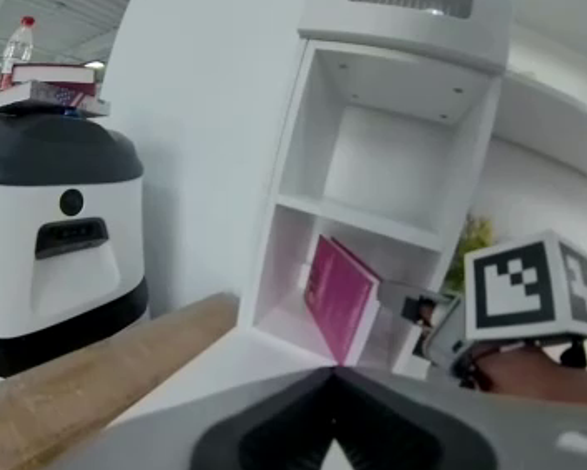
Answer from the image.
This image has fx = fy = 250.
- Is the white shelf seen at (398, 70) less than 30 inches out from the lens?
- Yes
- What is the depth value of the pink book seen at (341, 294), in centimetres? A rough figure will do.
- 43 centimetres
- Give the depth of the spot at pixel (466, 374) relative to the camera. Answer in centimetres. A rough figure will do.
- 14 centimetres
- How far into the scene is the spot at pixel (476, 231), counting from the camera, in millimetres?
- 450 millimetres
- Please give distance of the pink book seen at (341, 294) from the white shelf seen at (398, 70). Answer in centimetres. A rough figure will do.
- 38 centimetres
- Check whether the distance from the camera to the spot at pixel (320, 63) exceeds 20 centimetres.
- Yes
